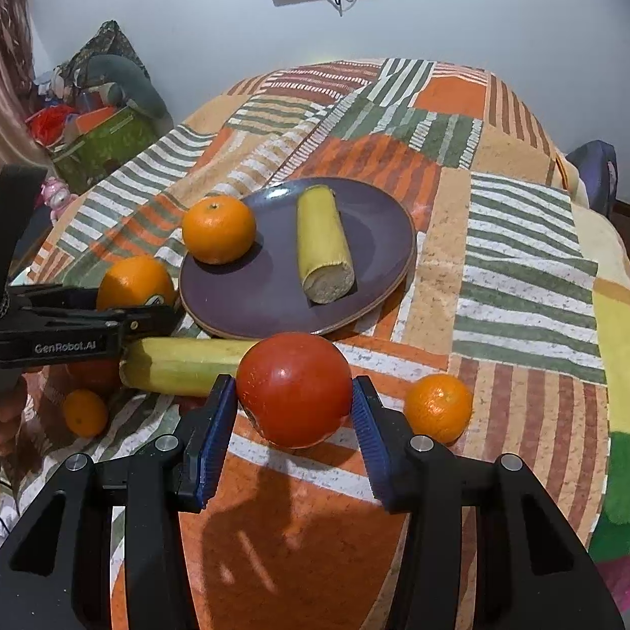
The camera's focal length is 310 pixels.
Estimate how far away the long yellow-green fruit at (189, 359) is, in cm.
17.9
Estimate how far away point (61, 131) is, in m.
1.067
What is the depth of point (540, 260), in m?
0.178
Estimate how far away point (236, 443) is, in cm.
16.2
